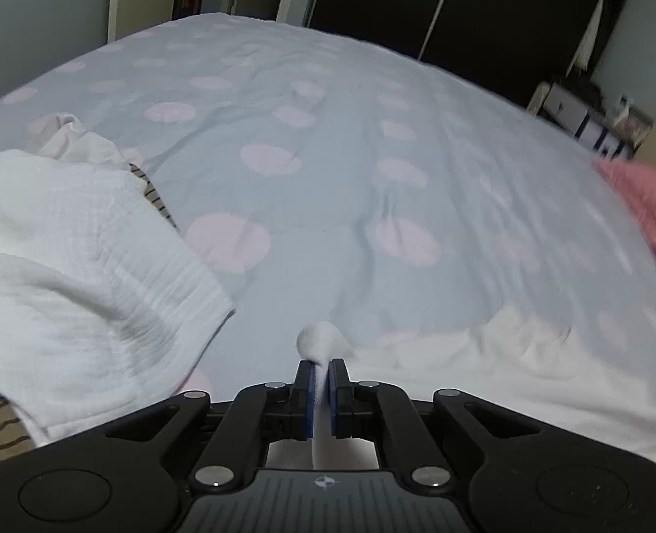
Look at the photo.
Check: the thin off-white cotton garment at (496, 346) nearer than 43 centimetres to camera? Yes
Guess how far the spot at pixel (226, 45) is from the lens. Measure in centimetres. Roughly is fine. 76 centimetres
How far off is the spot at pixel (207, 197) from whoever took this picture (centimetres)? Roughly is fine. 34 centimetres
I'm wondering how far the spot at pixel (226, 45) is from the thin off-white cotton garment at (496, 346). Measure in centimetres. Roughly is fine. 87 centimetres
